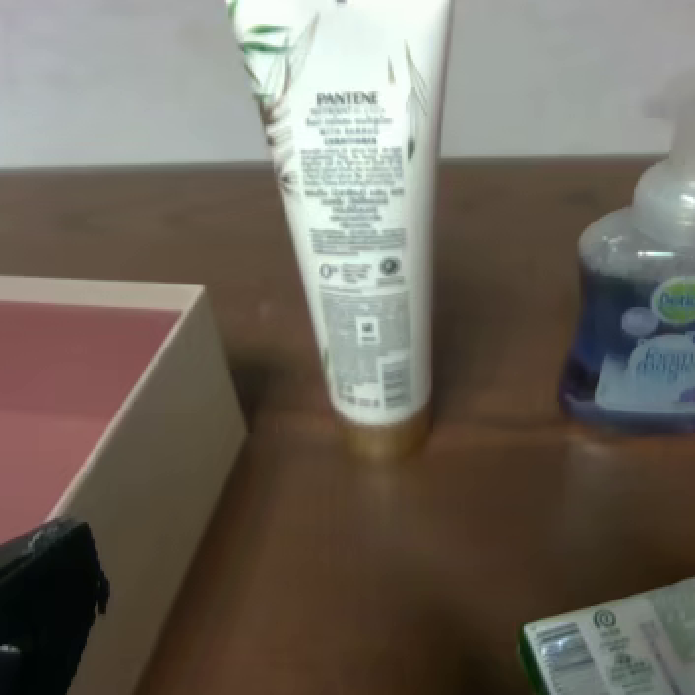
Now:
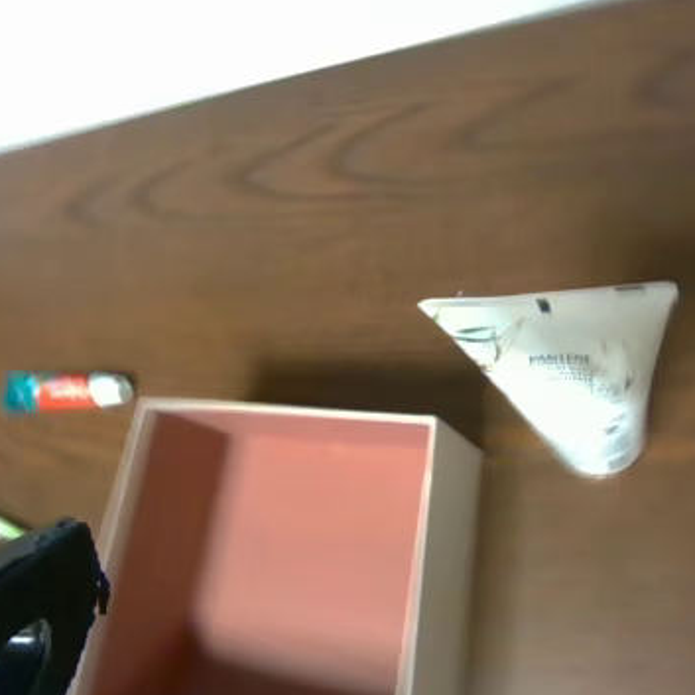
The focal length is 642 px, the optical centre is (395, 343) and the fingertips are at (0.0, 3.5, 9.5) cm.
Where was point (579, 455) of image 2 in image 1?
[348, 351]
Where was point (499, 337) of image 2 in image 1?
[291, 49]
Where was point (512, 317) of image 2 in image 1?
[308, 14]
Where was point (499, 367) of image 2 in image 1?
[287, 107]
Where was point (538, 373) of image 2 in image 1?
[323, 129]
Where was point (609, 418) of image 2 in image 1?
[388, 233]
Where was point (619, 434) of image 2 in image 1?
[397, 289]
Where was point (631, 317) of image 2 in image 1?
[418, 5]
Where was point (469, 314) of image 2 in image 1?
[268, 7]
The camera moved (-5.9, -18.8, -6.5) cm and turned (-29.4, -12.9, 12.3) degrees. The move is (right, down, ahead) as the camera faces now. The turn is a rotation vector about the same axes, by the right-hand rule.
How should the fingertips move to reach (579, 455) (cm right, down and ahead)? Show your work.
In image 1: (348, 351)
Lens distortion: small
With the camera's turn undone = (348, 351) rotated by (29.4, 12.9, -12.3) degrees = (463, -14)
Parallax in y = -14 - 455 = -469 px
Pixels from centre = -14 - 343 = -357 px
Depth = (focal length * move down - pixels from centre * move ahead) / parallax = (642 * (-18.8) - (-357) * (-6.5)) / (-469) = (-12069.6 - 2320.5) / (-469) = -14390.1 / (-469) = 30.7 cm
Right of the camera = (x - centre x) * depth / focal length = (579 - 395) * 30.7 / 642 = 8.8 cm
Down from the camera = (y - centre y) * depth / focal length = (455 - 343) * 30.7 / 642 = 5.4 cm
Offset = (right, down, depth) - fingertips = (8.8, 5.4, 30.7) - (0.0, 3.5, 9.5) = (8.8, 1.9, 21.2) cm
Between the fingers? no
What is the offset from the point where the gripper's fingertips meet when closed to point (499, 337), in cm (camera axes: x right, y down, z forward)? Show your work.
In image 1: (291, 49)
Lens distortion: small
With the camera's turn undone = (291, 49) rotated by (29.4, 12.9, -12.3) degrees = (287, -480)
Parallax in y = -480 - 337 = -817 px
Pixels from centre = -480 - 343 = -823 px
Depth = (focal length * move down - pixels from centre * move ahead) / parallax = (642 * (-18.8) - (-823) * (-6.5)) / (-817) = (-12069.6 - 5349.5) / (-817) = -17419.1 / (-817) = 21.3 cm
Right of the camera = (x - centre x) * depth / focal length = (499 - 395) * 21.3 / 642 = 3.5 cm
Down from the camera = (y - centre y) * depth / focal length = (337 - 343) * 21.3 / 642 = -0.2 cm
Offset = (right, down, depth) - fingertips = (3.5, -0.2, 21.3) - (0.0, 3.5, 9.5) = (3.5, -3.7, 11.8) cm
Between the fingers? no
